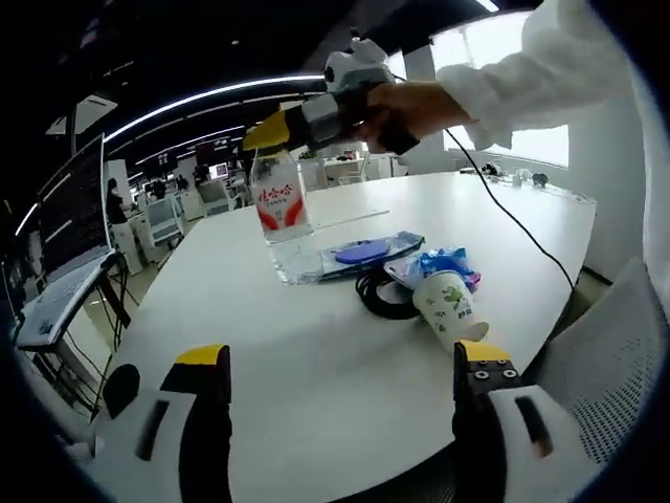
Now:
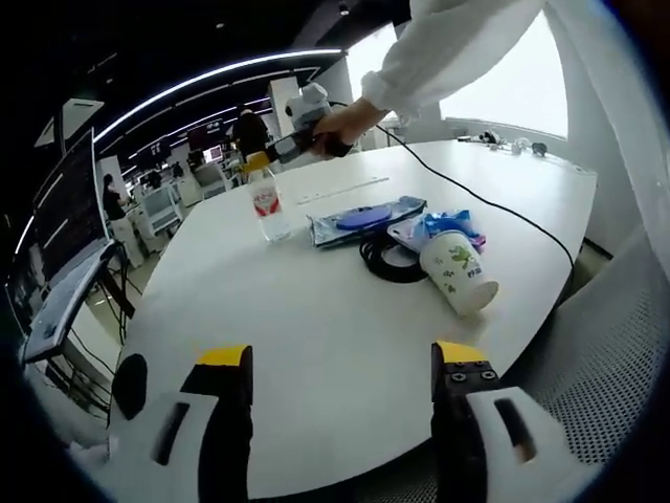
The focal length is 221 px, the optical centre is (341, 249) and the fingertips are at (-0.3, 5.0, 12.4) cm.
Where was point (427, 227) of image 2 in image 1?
[422, 266]
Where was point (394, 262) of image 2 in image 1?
[388, 299]
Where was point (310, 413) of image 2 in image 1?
[298, 439]
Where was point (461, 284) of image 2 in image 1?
[451, 324]
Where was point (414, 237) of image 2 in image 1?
[409, 275]
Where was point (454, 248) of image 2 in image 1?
[447, 289]
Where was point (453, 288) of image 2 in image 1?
[444, 328]
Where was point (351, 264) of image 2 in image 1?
[346, 298]
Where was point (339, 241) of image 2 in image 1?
[337, 274]
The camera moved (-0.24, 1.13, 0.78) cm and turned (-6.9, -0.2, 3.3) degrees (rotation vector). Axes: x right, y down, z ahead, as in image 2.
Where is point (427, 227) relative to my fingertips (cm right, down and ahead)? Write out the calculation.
Same point in image 1: (422, 266)
Lens distortion: small
Without the rotation = (422, 266) rotated by (6.9, 0.2, -3.3) degrees = (423, 235)
Disparity in y = 235 − 227 = 8 px, too small to triangulate
Depth ≈ 27.4 cm
Right of the camera ≈ 11.2 cm
Down from the camera ≈ -2.8 cm
Offset = (right, down, depth) − fingertips = (11.2, -2.8, 27.4) − (-0.3, 5.0, 12.4) = (11.5, -7.8, 15.0) cm
If I closed now, would that point be between the fingertips? no
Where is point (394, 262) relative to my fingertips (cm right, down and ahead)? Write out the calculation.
Same point in image 1: (388, 299)
Lens distortion: small
Without the rotation = (388, 299) rotated by (6.9, 0.2, -3.3) degrees = (390, 269)
Disparity in y = 269 − 262 = 7 px, too small to triangulate
Depth ≈ 31.1 cm
Right of the camera = (x − centre x) × depth / focal length = (394 − 341) × 31.1 / 221 = 7.5 cm
Down from the camera = (y − centre y) × depth / focal length = (262 − 249) × 31.1 / 221 = 1.8 cm
Offset = (right, down, depth) − fingertips = (7.5, 1.8, 31.1) − (-0.3, 5.0, 12.4) = (7.8, -3.2, 18.7) cm
If I closed now, would that point be between the fingertips? no
